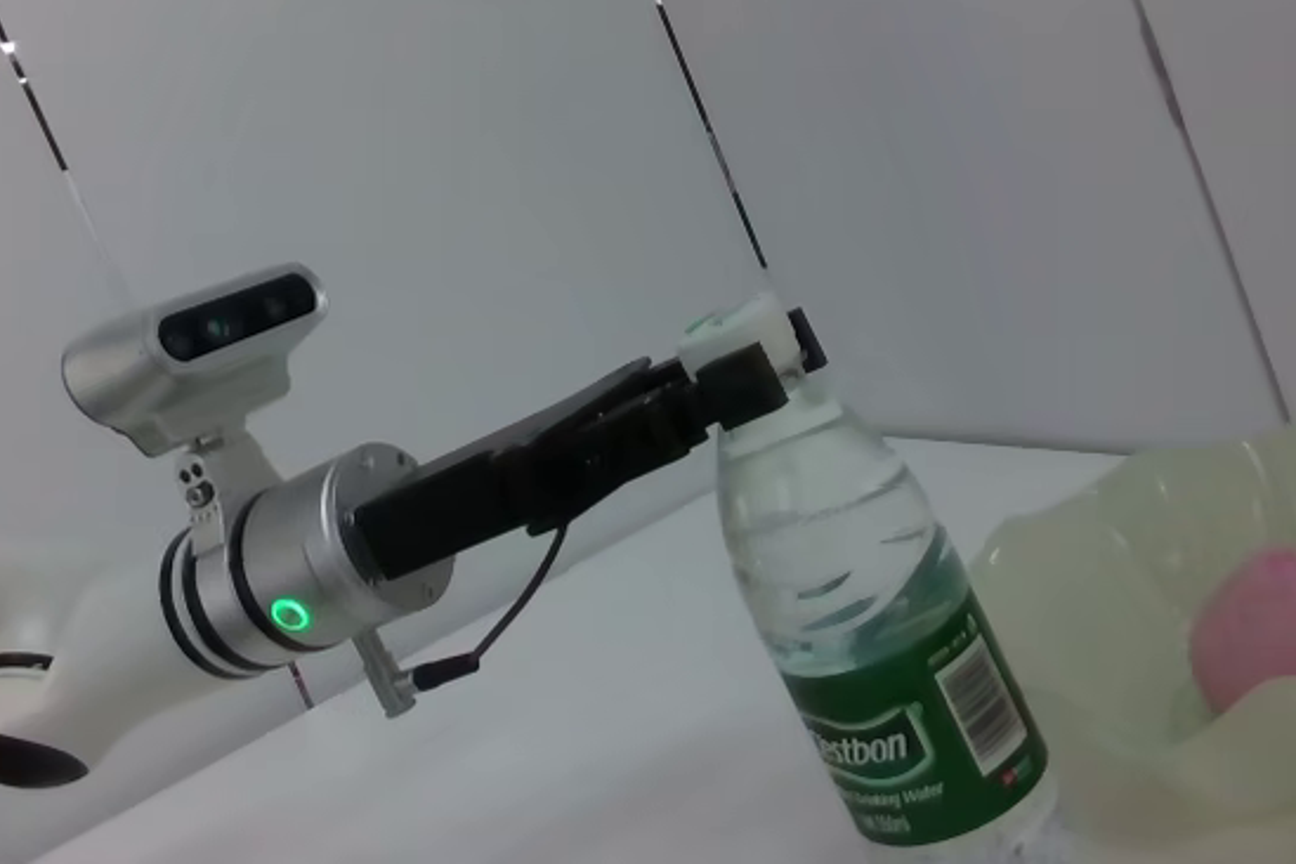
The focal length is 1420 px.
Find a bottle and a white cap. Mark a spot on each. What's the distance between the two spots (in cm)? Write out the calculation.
Bottle: at (855, 586), depth ≈ 38.0 cm
White cap: at (761, 322), depth ≈ 38.6 cm
Difference in the image plane ≈ 7.4 cm
Depth difference = 38.6 - 38.0 = 0.6 cm
Straight-line distance = √(difference in the image plane² + depth difference²) = √(7.4² + 0.6²) = 7.4 cm
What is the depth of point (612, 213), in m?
0.977
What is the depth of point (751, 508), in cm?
39.3
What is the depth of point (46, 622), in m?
0.496
